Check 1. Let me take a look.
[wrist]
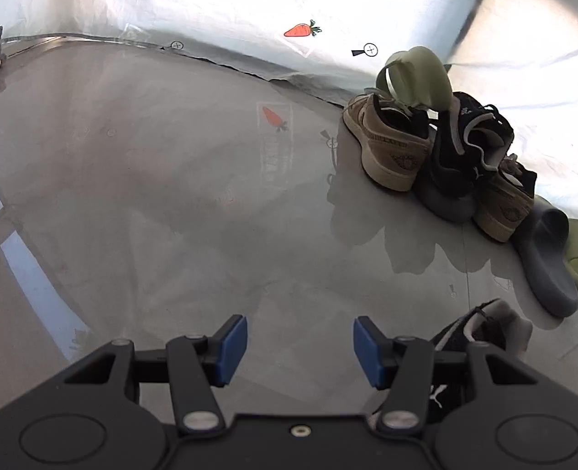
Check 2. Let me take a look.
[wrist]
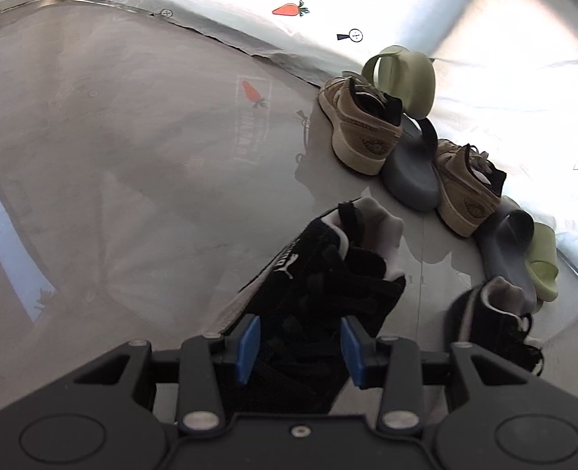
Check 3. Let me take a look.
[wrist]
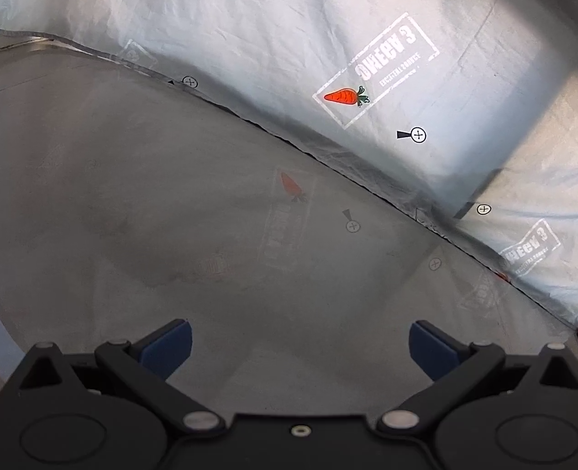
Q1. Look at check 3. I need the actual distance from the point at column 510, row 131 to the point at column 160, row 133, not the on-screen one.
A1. The point at column 510, row 131 and the point at column 160, row 133 sit about 54.4 cm from each other.

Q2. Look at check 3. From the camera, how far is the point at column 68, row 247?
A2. The camera sees the point at column 68, row 247 at a depth of 22.1 cm.

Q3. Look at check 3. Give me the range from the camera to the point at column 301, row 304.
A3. From the look of it, the point at column 301, row 304 is 29.4 cm from the camera.

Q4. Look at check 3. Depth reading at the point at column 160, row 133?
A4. The camera depth at the point at column 160, row 133 is 39.5 cm.

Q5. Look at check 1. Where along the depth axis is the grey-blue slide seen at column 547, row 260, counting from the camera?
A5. The camera's distance to the grey-blue slide seen at column 547, row 260 comes out to 39.4 cm.

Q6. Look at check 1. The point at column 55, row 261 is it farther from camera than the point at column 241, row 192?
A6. No

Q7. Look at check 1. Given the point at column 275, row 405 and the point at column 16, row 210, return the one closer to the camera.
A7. The nearer to the camera, of the point at column 275, row 405 and the point at column 16, row 210, is the point at column 275, row 405.

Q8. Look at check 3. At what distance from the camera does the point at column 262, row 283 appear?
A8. In camera coordinates, the point at column 262, row 283 has a depth of 29.2 cm.

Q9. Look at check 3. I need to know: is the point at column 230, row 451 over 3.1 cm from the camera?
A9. Yes

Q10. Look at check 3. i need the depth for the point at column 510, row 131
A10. Seen from the camera, the point at column 510, row 131 lies at a depth of 47.0 cm.

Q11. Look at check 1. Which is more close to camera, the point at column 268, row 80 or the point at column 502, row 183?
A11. The nearer to the camera, of the point at column 268, row 80 and the point at column 502, row 183, is the point at column 502, row 183.

